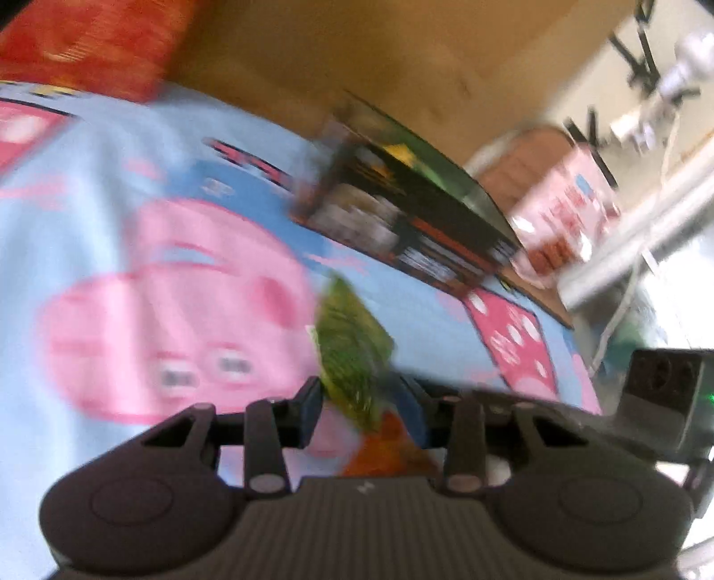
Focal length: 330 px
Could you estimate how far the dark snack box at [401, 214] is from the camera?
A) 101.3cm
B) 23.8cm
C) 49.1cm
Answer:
B) 23.8cm
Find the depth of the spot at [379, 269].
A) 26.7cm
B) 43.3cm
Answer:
A) 26.7cm
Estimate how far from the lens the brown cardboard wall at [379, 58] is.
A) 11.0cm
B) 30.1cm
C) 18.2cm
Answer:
B) 30.1cm
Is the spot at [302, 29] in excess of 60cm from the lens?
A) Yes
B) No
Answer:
B) No
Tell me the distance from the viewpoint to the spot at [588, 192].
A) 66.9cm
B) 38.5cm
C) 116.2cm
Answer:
B) 38.5cm
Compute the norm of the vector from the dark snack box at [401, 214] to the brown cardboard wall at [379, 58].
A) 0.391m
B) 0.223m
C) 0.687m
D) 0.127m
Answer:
B) 0.223m
